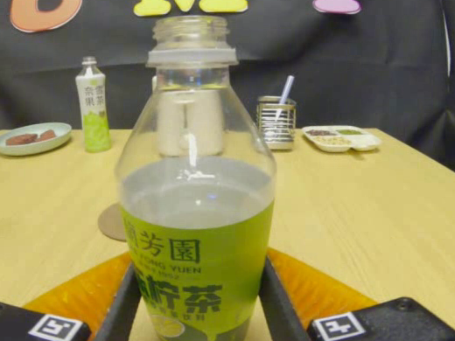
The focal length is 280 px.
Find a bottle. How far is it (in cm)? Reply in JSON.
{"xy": [195, 167], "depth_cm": 9.4}
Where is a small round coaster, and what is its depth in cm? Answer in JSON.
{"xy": [109, 222], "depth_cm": 29.9}
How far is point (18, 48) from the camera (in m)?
0.713
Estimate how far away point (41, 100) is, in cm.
76.4
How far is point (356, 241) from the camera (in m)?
0.249
